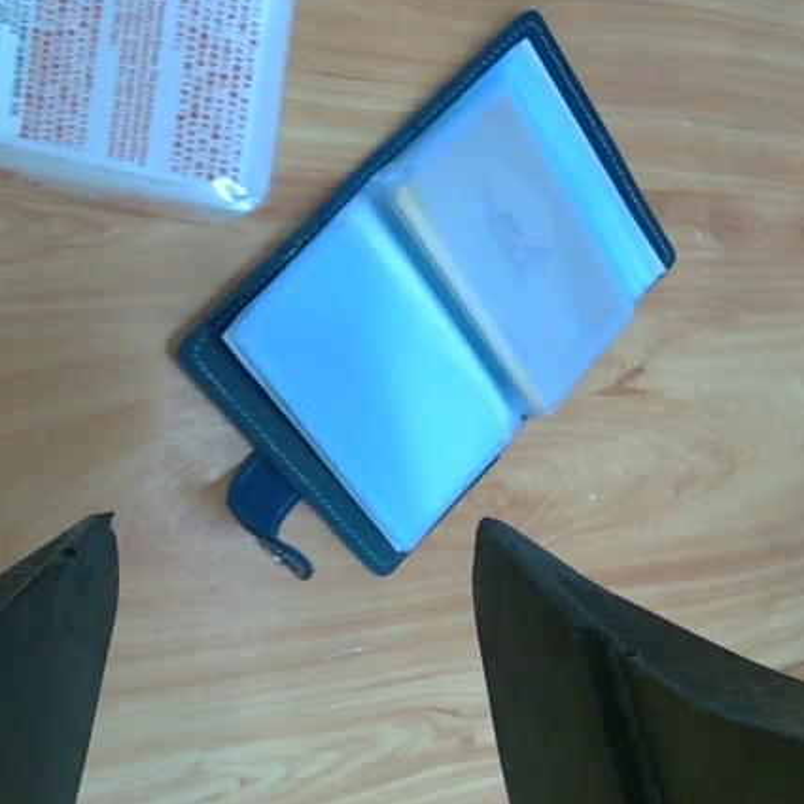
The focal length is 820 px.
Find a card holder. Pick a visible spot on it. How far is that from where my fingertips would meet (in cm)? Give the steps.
Where the fingertips would meet: pixel (292, 534), depth ≈ 14.9 cm
Card holder: pixel (411, 333), depth ≈ 25.2 cm
Ahead = object depth - fingertip depth = 25.2 - 14.9 = 10.3 cm
Right of the fingertips ≈ 3.5 cm
Down from the fingertips ≈ -4.9 cm
Total distance = √(ahead² + right² + down²) = √(10.3² + 3.5² + (-4.9)²) = 11.9 cm
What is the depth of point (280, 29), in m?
0.202
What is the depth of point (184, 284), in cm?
23.1
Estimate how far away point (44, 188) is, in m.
0.211
